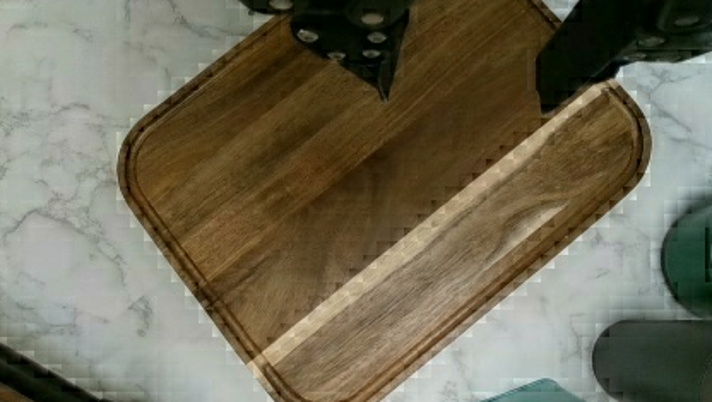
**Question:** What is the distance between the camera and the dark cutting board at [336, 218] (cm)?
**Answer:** 44.7 cm

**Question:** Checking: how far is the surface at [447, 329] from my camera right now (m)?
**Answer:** 0.435 m

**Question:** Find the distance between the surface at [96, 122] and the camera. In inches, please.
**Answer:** 18.7 in

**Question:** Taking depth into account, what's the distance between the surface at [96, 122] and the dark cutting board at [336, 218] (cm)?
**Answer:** 23.3 cm

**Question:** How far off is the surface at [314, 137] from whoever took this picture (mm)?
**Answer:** 459 mm

